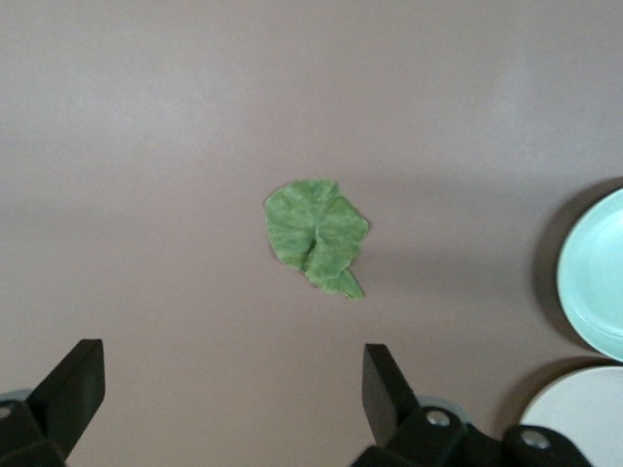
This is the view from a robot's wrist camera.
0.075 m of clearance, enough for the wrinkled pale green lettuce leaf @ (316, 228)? No
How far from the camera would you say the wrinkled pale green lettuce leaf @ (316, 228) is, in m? 0.475 m
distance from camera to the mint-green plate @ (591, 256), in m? 0.465 m
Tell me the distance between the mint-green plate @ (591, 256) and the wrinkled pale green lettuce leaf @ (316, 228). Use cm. 29.4 cm
